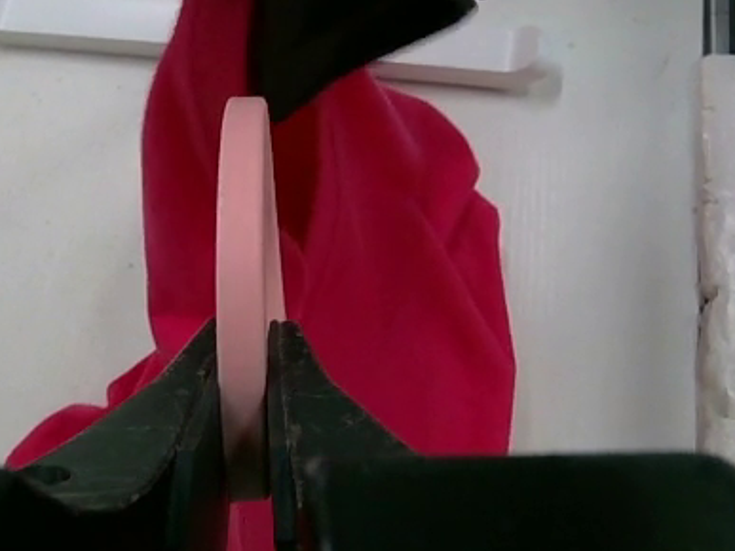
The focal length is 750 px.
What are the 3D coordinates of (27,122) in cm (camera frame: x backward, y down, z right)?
(-45.5, -9.9, -21.9)

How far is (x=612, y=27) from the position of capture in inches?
18.24

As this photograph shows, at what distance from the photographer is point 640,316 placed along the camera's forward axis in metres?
0.402

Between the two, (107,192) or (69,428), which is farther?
(107,192)

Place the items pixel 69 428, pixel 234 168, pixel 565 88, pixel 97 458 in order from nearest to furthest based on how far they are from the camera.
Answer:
pixel 97 458
pixel 234 168
pixel 69 428
pixel 565 88

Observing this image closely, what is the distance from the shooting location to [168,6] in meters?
0.477

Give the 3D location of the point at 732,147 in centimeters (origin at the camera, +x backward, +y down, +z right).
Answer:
(-43.0, -7.1, 19.9)

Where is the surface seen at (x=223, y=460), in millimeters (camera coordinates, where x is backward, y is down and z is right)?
(-104, 26, -20)

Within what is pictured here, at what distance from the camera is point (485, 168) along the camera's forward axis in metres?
0.433

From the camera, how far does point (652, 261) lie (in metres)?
0.412

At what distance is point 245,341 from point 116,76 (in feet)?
1.326

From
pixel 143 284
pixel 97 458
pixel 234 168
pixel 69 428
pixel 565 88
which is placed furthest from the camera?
pixel 565 88

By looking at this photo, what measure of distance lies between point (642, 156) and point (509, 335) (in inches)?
5.34

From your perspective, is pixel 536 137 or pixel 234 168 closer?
pixel 234 168

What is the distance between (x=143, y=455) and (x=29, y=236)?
39.5 centimetres

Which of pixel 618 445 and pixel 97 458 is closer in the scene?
pixel 97 458

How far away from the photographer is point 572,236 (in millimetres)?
417

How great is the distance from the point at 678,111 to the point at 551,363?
0.169 metres

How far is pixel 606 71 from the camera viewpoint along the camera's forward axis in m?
0.453

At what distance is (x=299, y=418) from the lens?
9.1 cm

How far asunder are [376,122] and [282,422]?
10.66 inches

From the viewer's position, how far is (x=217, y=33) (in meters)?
0.210

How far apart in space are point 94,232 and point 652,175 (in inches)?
12.62
